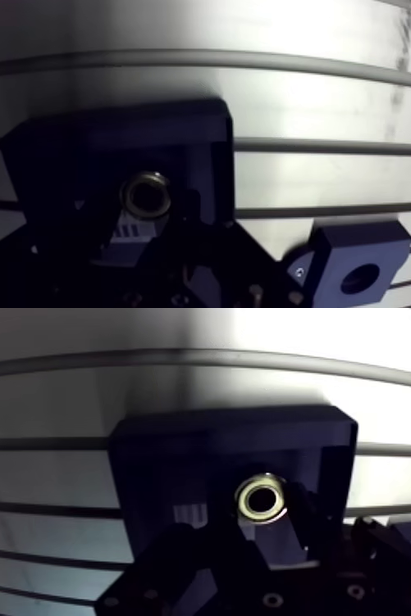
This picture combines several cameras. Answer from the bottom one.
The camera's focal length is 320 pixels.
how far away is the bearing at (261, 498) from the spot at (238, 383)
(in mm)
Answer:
That's roughly 67 millimetres.
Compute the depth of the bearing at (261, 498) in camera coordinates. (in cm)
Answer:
17.9 centimetres or so.
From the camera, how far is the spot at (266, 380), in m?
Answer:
Roughly 0.166 metres.
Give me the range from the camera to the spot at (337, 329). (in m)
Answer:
Roughly 0.152 metres.
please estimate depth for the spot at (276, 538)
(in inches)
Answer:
That's 8.1 inches.
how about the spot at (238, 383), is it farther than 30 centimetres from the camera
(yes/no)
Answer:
No.
